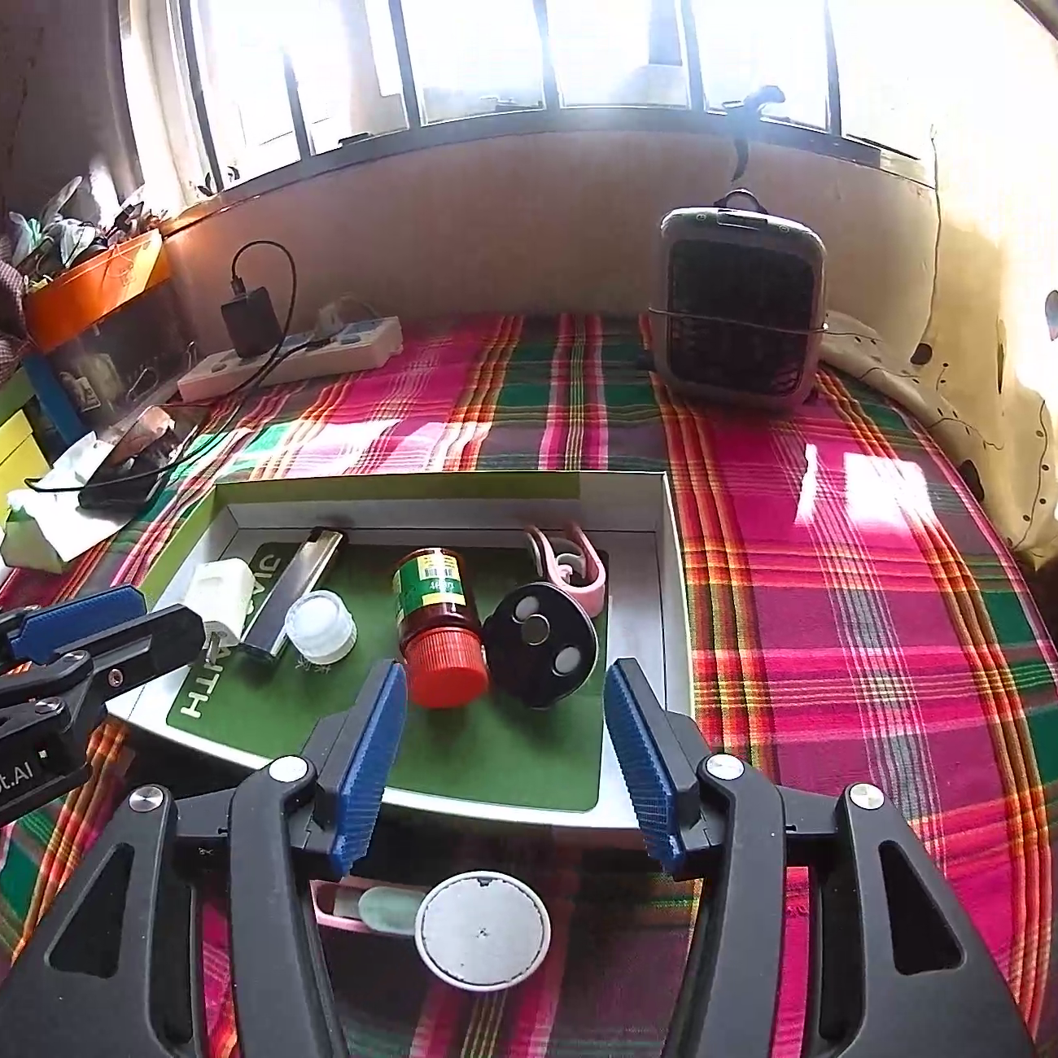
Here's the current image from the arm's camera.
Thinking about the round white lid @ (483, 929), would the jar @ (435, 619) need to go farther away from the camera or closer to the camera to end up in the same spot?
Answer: closer
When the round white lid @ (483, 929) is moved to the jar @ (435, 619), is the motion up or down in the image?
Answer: up
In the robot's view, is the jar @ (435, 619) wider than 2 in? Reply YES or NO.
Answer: NO
